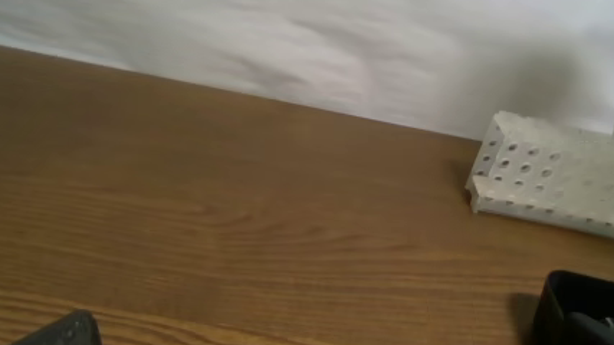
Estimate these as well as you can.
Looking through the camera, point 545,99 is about 61 centimetres away.
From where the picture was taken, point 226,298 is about 33 centimetres away.
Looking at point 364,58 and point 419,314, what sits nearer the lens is point 419,314.
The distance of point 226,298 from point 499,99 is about 46 centimetres.
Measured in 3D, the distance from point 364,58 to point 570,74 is 27 centimetres.
